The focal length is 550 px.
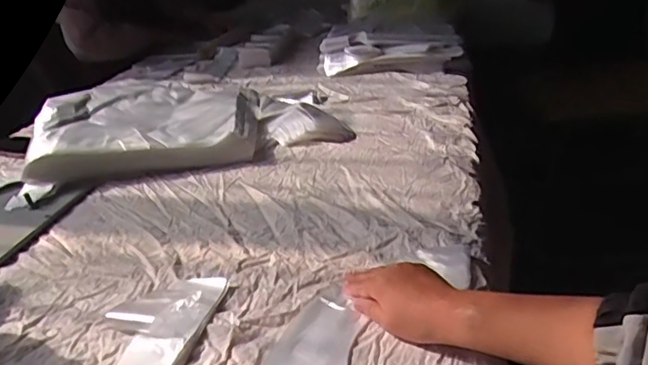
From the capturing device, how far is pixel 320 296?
0.577m

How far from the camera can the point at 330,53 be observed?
49.08 inches

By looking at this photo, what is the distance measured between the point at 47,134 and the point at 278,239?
484 millimetres

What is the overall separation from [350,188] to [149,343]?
0.353 meters

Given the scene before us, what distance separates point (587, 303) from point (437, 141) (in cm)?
49.5

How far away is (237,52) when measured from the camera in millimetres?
1431

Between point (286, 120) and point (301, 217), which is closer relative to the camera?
point (301, 217)

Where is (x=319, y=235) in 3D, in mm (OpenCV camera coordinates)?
(-5, 65, 675)

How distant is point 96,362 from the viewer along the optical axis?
1.745 feet

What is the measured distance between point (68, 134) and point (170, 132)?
0.541 feet

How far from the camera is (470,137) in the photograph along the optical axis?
2.878 ft

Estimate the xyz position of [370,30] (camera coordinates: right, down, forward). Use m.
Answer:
(0.105, -0.347, 1.245)

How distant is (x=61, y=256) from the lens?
708 mm

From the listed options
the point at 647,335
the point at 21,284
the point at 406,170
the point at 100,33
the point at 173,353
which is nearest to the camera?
the point at 647,335

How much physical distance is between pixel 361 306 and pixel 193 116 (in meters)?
0.546

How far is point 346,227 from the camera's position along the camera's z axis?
67.8 centimetres

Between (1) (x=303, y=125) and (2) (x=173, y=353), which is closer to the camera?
(2) (x=173, y=353)

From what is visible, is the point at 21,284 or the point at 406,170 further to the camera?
the point at 406,170

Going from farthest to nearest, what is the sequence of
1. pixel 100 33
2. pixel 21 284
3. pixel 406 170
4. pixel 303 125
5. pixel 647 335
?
1. pixel 100 33
2. pixel 303 125
3. pixel 406 170
4. pixel 21 284
5. pixel 647 335

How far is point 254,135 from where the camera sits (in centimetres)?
92.8

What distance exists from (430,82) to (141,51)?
103.1cm

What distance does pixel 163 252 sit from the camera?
2.247 feet

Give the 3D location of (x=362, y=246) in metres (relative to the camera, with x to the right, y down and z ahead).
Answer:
(0.045, 0.075, 0.645)
